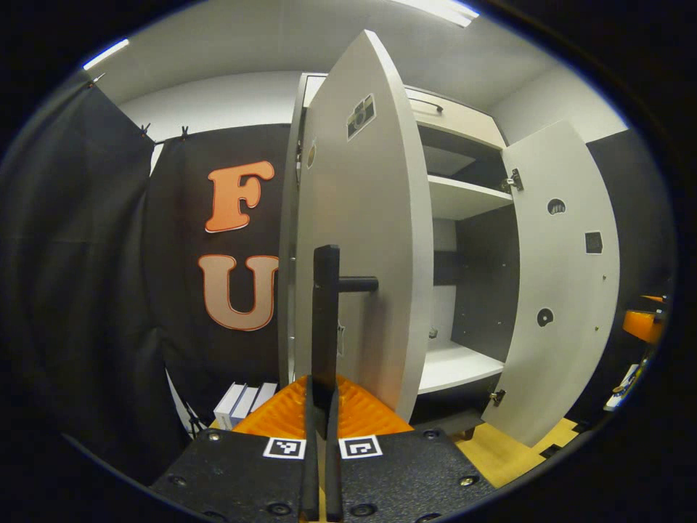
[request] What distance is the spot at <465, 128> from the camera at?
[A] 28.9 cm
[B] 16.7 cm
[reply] [B]
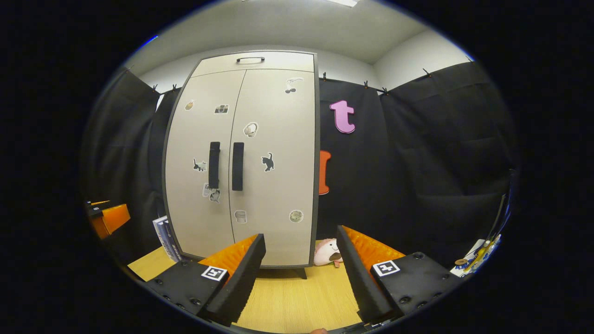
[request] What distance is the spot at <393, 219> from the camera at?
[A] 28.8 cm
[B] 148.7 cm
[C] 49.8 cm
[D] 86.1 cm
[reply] [D]
